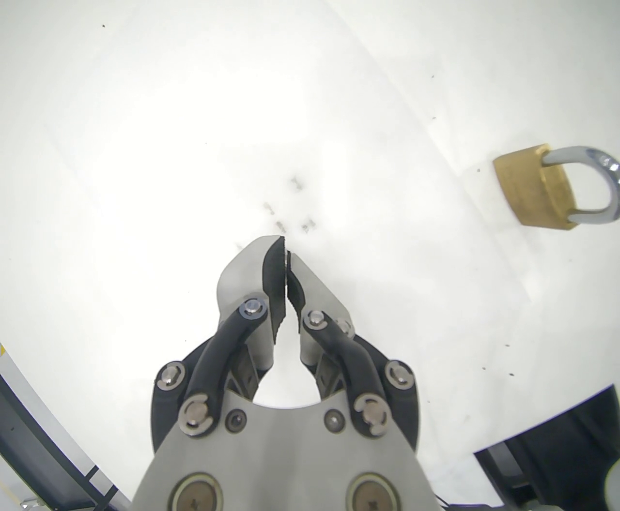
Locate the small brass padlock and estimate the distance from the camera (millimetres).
(534,187), 109 millimeters
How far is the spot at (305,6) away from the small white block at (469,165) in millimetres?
not in frame
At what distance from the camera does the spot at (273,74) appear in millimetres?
135
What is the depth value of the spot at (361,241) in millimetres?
147
